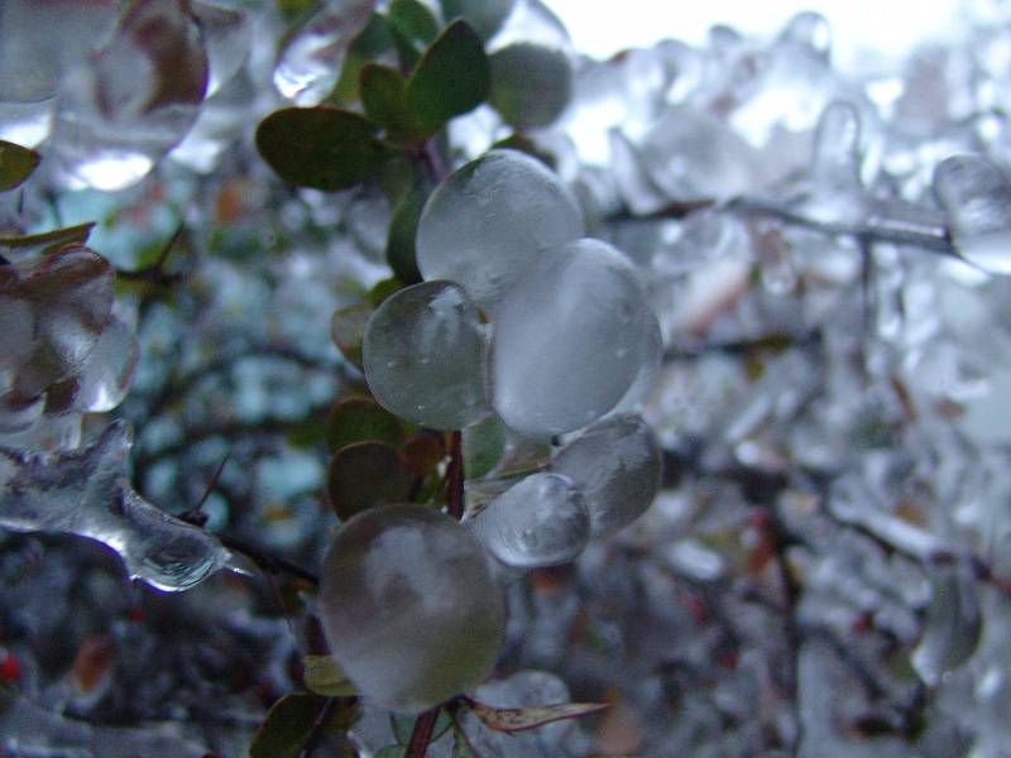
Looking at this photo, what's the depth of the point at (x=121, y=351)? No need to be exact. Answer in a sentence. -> The scene depth at the point at (x=121, y=351) is 16 cm.
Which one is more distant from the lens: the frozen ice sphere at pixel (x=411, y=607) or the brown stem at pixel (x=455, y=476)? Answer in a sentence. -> Given the frozen ice sphere at pixel (x=411, y=607) and the brown stem at pixel (x=455, y=476), the farther one from the lens is the brown stem.
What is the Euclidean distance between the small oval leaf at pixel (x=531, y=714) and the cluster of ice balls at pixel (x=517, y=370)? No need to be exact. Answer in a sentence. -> From the small oval leaf at pixel (x=531, y=714) to the cluster of ice balls at pixel (x=517, y=370) it is 4 cm.
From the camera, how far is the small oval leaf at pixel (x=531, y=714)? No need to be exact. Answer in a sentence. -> The estimated depth of the small oval leaf at pixel (x=531, y=714) from the camera is 15 cm.
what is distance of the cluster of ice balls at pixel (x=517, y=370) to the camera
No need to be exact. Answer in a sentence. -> The cluster of ice balls at pixel (x=517, y=370) appears at a camera distance of 13 cm.
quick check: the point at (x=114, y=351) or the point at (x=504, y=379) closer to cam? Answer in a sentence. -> In the comparison between the point at (x=114, y=351) and the point at (x=504, y=379), the closer to the camera is the point at (x=504, y=379).
